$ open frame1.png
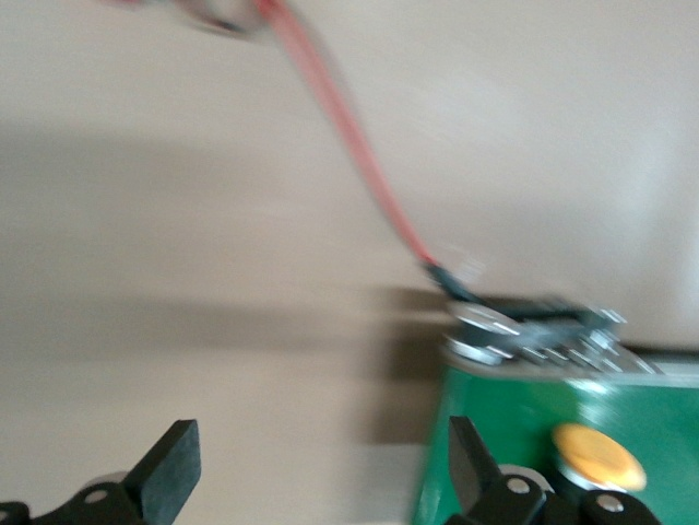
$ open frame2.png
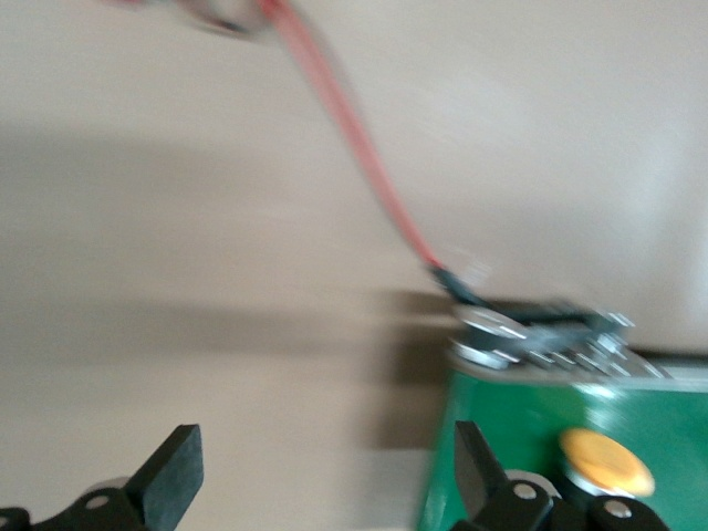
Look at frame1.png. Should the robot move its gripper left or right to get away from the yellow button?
left
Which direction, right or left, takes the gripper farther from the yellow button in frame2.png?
left
